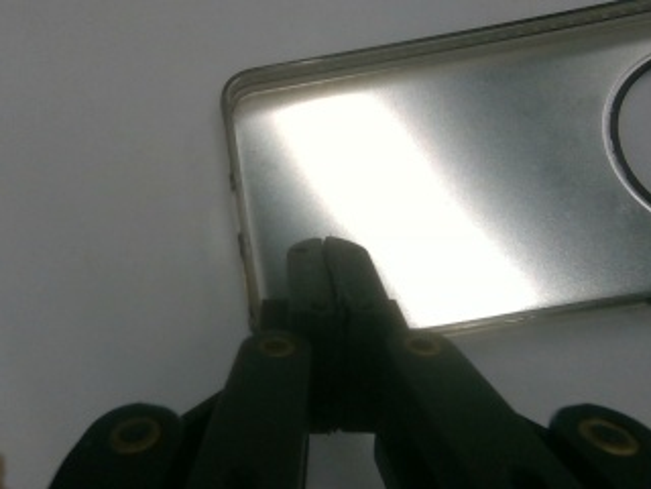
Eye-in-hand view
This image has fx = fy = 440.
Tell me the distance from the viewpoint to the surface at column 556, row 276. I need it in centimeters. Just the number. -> 12.3
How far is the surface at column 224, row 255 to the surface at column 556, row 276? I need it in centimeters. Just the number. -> 8.9
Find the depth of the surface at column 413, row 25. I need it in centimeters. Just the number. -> 13.7
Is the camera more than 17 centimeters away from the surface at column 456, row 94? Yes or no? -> No
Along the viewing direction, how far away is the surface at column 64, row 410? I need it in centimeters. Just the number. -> 11.2
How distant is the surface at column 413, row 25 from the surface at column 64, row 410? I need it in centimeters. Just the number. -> 15.0
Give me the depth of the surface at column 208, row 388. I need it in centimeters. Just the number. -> 11.5
